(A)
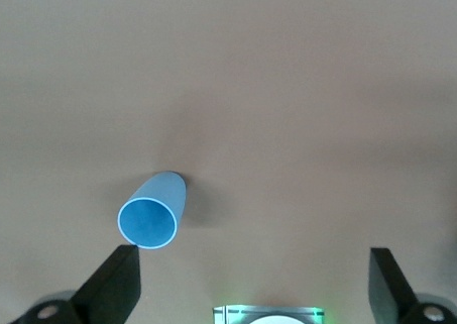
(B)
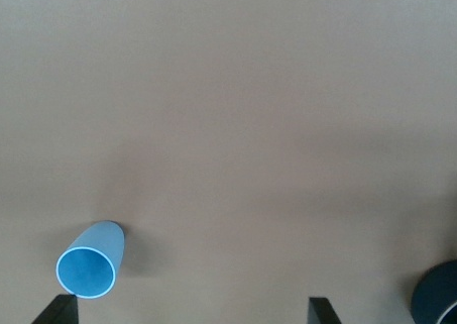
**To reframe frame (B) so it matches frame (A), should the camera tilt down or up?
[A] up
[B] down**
B

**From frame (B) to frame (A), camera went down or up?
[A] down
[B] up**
A

